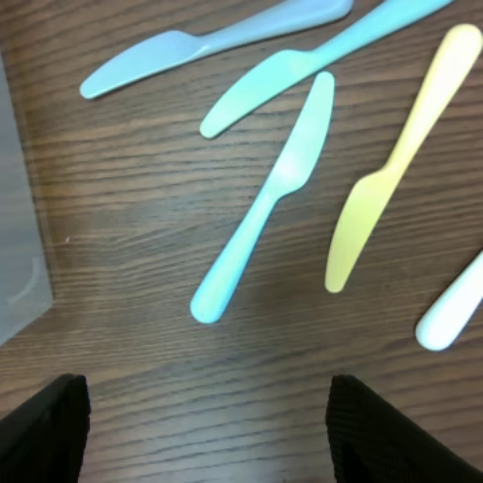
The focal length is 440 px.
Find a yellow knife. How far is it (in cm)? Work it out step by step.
Location: (462, 46)
Opposite edges: (326, 275), (472, 26)
Apparent span = √((472 − 326)² + (275 − 26)²) = 289 px
Real span ≈ 16.6 cm
Distance = focal length × real span / apparent span = 440 × 16.6 / 289 = 25.3 cm
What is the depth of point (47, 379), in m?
0.308
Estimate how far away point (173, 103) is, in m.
0.278
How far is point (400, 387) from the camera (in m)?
0.278
